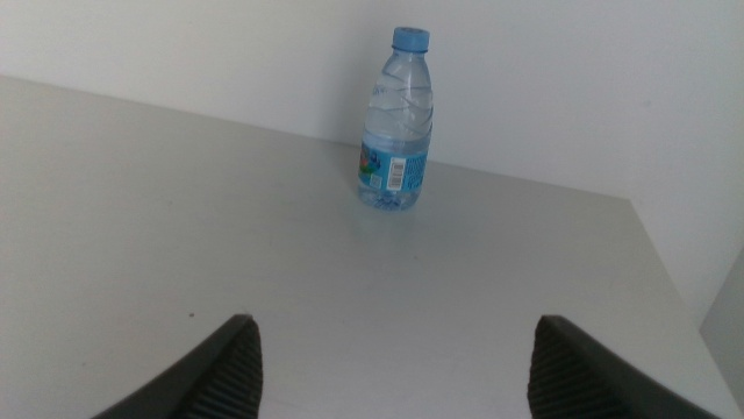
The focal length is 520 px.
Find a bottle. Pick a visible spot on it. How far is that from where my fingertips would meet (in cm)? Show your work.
Where the fingertips would meet: pixel (396, 354), depth ≈ 11.9 cm
Bottle: pixel (396, 135), depth ≈ 48.6 cm
Ahead = object depth − fingertip depth = 48.6 − 11.9 = 36.7 cm
Right of the fingertips ≈ 2.3 cm
Down from the fingertips ≈ -10.3 cm
Total distance = √(ahead² + right² + down²) = √(36.7² + 2.3² + (-10.3)²) = 38.2 cm
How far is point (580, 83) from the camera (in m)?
0.571
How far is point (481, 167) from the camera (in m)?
0.642
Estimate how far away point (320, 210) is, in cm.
51.4
